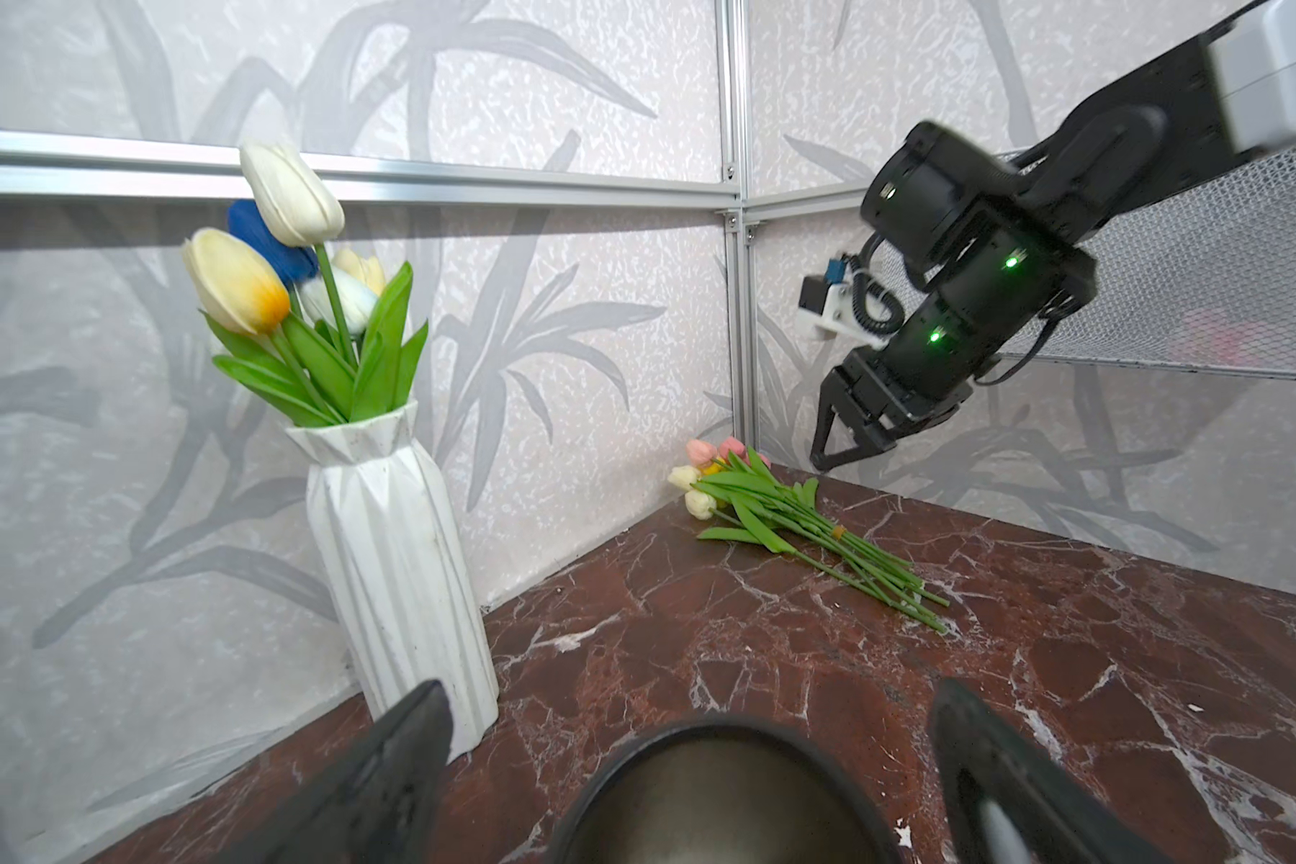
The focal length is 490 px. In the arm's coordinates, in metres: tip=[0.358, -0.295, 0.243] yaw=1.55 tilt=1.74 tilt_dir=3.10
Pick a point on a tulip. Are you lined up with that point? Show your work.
Tulip: pixel (242, 292)
Spot straight below the gripper: below the picture
Error right in the picture ≈ -0.204 m
Error up in the picture ≈ 0.167 m
Picture right, in the arm's axes = (cos(yaw), sin(yaw)) = (cos(1.55), sin(1.55)) = (0.021, 1.000)
Picture up, in the arm's axes = (-sin(yaw), cos(yaw)) = (-1.000, 0.021)
Move = error right × picture right + error up × picture up = -0.204 × (0.021, 1.000) + 0.167 × (-1.000, 0.021) = (-0.171, -0.200) m
New position = tip + move = (0.358, -0.295) + (-0.171, -0.200) = (0.187, -0.495) m
Distance to move = √((-0.171)² + (-0.200)²) = 0.263 m
Lined up (within 0.02 m)? 0.263 ≥ 0.02, so no
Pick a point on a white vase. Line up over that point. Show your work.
White vase: pixel (381, 517)
Spot straight below the gripper: below the picture
Error right in the picture ≈ -0.185 m
Error up in the picture ≈ 0.192 m
Picture right, in the arm's axes = (cos(yaw), sin(yaw)) = (cos(1.55), sin(1.55)) = (0.021, 1.000)
Picture up, in the arm's axes = (-sin(yaw), cos(yaw)) = (-1.000, 0.021)
Move = error right × picture right + error up × picture up = -0.185 × (0.021, 1.000) + 0.192 × (-1.000, 0.021) = (-0.196, -0.181) m
New position = tip + move = (0.358, -0.295) + (-0.196, -0.181) = (0.162, -0.476) m
Distance to move = √((-0.196)² + (-0.181)²) = 0.267 m
Lined up before the move (within 0.02 m)? 0.267 ≥ 0.02, so no
